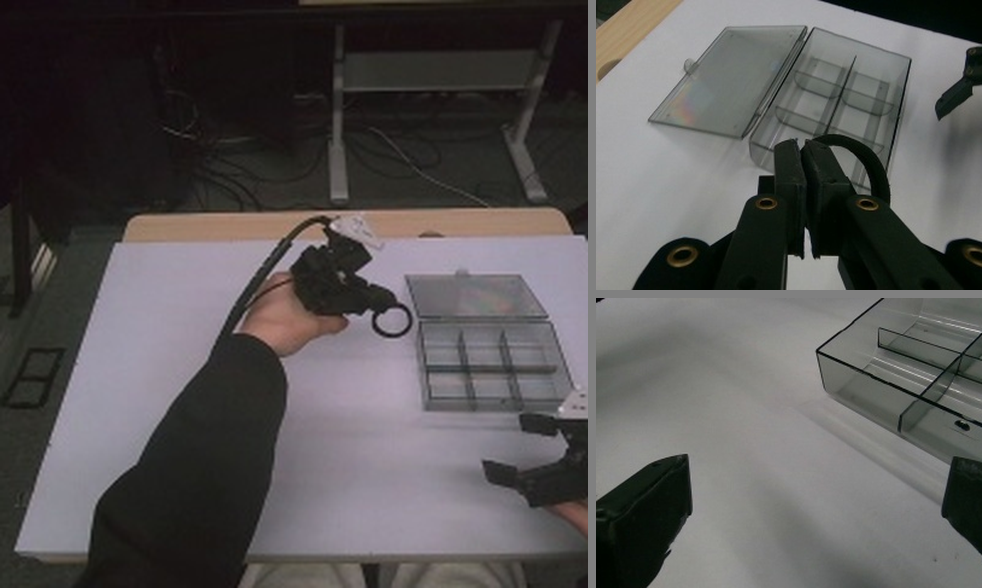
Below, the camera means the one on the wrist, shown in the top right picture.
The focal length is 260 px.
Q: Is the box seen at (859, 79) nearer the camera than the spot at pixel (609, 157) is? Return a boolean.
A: False
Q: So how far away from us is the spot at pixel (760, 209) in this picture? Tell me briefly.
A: It's 0.070 m away.
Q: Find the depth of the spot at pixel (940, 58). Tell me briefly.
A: Looks like 0.377 m.
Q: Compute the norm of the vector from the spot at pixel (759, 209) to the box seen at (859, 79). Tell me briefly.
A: approx 0.307 m
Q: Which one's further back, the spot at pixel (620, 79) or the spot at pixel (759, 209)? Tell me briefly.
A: The farther one is the spot at pixel (620, 79).
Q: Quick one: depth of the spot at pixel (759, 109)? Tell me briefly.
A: I'd estimate 0.250 m.
